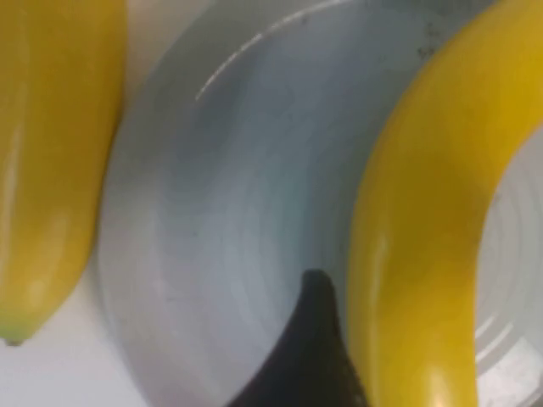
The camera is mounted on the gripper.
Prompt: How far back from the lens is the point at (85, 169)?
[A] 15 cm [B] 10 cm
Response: A

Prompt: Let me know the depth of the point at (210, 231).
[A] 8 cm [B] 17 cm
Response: B

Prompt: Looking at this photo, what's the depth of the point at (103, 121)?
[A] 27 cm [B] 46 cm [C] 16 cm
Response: C

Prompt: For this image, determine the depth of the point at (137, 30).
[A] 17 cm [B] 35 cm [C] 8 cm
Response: A

